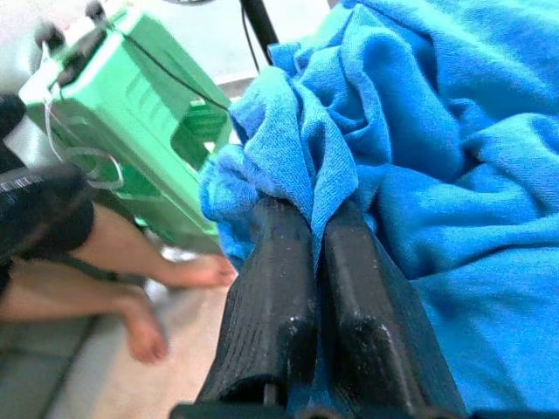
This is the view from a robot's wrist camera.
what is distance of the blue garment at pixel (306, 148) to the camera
Roughly 8.9 centimeters.
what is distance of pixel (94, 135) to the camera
Roughly 64.5 centimeters.
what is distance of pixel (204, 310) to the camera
Roughly 90.4 centimeters.
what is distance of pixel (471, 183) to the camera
Roughly 9.9 centimeters.
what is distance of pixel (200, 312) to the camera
Roughly 90.7 centimeters.
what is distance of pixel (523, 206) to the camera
Roughly 8.7 centimeters.
